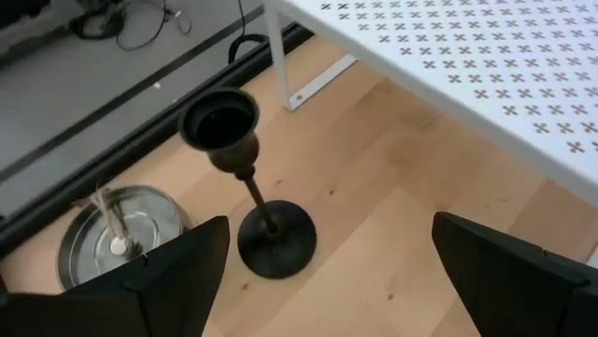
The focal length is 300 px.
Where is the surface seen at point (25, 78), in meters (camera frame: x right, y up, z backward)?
(-1.499, 0.509, -1.631)

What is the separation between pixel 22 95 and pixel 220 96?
6.740 ft

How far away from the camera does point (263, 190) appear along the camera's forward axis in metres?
0.292

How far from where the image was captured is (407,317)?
23.4cm

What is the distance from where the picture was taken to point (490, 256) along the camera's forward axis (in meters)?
0.079

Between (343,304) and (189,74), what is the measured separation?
5.215ft

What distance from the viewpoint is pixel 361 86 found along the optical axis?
0.347m

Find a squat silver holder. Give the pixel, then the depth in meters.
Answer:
[118, 233], 0.186 meters

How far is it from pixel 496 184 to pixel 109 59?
196.7cm

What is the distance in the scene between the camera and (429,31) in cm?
18.5

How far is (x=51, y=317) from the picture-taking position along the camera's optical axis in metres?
0.041

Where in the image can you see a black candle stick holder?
[252, 191]

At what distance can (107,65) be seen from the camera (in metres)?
1.640

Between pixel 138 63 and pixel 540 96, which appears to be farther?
pixel 138 63

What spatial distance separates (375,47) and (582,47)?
0.118 meters

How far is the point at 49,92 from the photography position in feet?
5.146

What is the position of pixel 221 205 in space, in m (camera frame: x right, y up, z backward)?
(-0.075, -0.032, -0.287)

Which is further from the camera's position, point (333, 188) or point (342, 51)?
point (342, 51)

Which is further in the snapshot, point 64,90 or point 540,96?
point 64,90
